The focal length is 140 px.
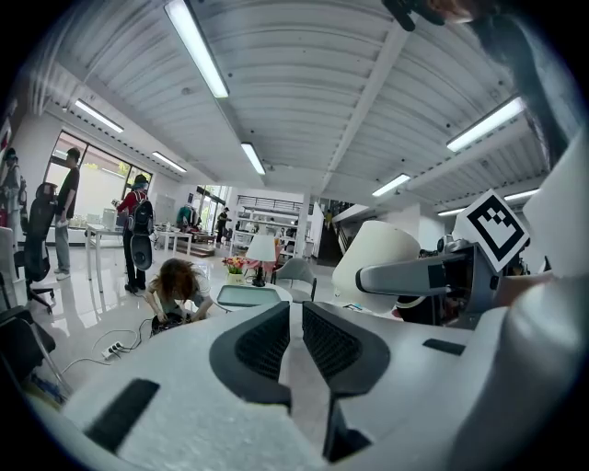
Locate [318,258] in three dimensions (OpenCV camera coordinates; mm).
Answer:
(979, 924, 5728)

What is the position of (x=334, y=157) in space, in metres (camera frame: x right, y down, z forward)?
(0.822, -1.651, 2.654)

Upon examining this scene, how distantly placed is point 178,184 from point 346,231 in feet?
23.239

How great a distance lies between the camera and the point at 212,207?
4.906 meters

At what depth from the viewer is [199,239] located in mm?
4771

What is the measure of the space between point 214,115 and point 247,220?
114.18 inches

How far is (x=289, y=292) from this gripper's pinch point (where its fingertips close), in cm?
149.0

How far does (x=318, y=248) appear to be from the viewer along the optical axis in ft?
18.815

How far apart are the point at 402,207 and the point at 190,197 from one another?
812.6cm

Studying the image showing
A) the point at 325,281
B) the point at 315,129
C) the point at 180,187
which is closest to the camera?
the point at 315,129

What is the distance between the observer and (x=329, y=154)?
2.661 meters

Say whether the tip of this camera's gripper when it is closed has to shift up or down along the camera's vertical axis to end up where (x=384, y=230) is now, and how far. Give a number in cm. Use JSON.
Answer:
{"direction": "up", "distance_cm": 5.9}

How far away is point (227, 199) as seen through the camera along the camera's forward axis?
4883 millimetres

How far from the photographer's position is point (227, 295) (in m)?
0.680

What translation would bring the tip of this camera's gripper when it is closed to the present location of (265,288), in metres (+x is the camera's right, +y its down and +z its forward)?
(-0.205, 0.293, 0.766)

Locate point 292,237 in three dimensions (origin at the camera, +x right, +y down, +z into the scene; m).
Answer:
(-0.100, 0.056, 4.267)

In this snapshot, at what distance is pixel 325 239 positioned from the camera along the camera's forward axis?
227.96 inches

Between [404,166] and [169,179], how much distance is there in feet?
22.862

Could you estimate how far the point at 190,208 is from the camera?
4618mm

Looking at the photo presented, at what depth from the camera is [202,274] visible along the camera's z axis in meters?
1.110

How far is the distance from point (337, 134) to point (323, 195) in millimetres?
2582

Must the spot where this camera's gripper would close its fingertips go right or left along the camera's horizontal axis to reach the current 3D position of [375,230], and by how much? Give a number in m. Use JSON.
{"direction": "right", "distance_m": 0.082}

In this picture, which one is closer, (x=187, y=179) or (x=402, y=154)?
(x=402, y=154)

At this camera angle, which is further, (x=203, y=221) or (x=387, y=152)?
(x=203, y=221)

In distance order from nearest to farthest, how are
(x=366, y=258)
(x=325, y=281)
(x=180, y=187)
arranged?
(x=366, y=258)
(x=325, y=281)
(x=180, y=187)

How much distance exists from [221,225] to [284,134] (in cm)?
378.1
